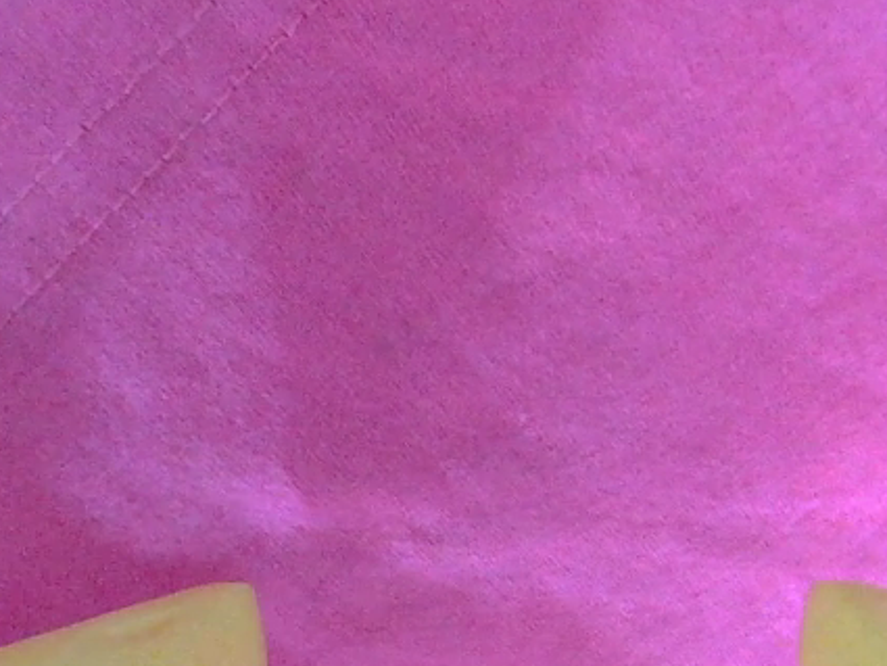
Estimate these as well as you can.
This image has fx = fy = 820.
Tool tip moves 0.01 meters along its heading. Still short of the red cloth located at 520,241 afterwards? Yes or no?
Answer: Yes
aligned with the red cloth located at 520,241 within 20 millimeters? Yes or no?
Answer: No
